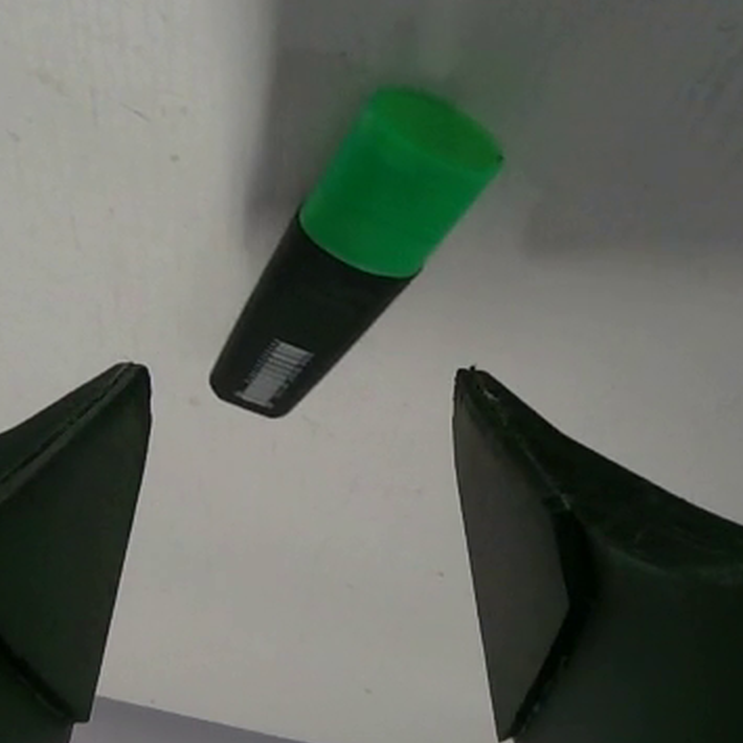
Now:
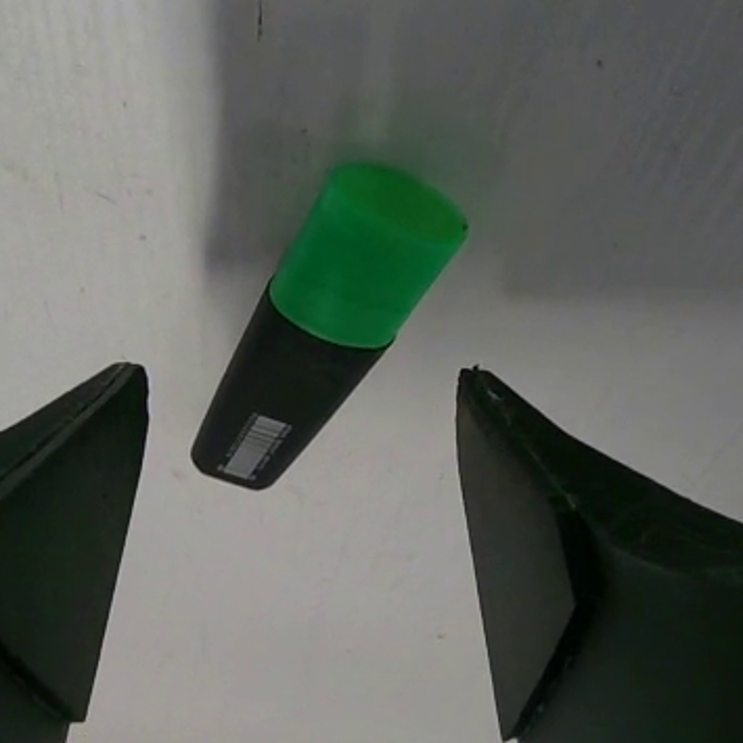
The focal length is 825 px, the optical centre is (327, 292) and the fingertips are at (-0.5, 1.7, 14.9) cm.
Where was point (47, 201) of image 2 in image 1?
[80, 116]
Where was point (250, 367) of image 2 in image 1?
[274, 292]
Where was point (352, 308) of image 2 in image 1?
[381, 236]
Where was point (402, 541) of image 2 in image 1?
[412, 476]
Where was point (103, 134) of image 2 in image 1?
[141, 48]
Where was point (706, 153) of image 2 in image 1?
out of view
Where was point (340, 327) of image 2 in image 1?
[367, 254]
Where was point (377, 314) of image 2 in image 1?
[406, 244]
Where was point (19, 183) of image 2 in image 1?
[54, 96]
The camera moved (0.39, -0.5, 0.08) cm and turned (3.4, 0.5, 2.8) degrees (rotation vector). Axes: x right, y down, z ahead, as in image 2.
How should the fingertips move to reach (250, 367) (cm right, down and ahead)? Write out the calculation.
Match in image 1: (274, 292)
Lens distortion: small
Without the rotation = (274, 292) rotated by (-3.4, -0.5, -2.8) degrees = (268, 344)
Parallax in y = 344 - 367 = -23 px
Pixels from centre = 344 - 292 = 52 px
Depth = (focal length * move down - pixels from centre * move ahead) / parallax = (825 * (-0.5) - 52 * 0.08) / (-23) = (-412.5 - 4.16) / (-23) = -416.66 / (-23) = 18.1 cm
Right of the camera = (x - centre x) * depth / focal length = (250 - 327) * 18.1 / 825 = -1.7 cm
Down from the camera = (y - centre y) * depth / focal length = (367 - 292) * 18.1 / 825 = 1.6 cm
Offset = (right, down, depth) - fingertips = (-1.7, 1.6, 18.1) - (-0.5, 1.7, 14.9) = (-1.2, -0.1, 3.2) cm
Between the fingers? no
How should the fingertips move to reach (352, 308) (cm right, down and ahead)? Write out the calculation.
Match in image 1: (381, 236)
Lens distortion: small, but the parallax is too slight for a reliable depth
Depth by eye ≈ 15.1 cm
Right of the camera = (x - centre x) * depth / focal length = (352 - 327) * 15.1 / 825 = 0.5 cm
Down from the camera = (y - centre y) * depth / focal length = (308 - 292) * 15.1 / 825 = 0.3 cm
Offset = (right, down, depth) - fingertips = (0.5, 0.3, 15.1) - (-0.5, 1.7, 14.9) = (1.0, -1.4, 0.2) cm
Between the fingers? maybe
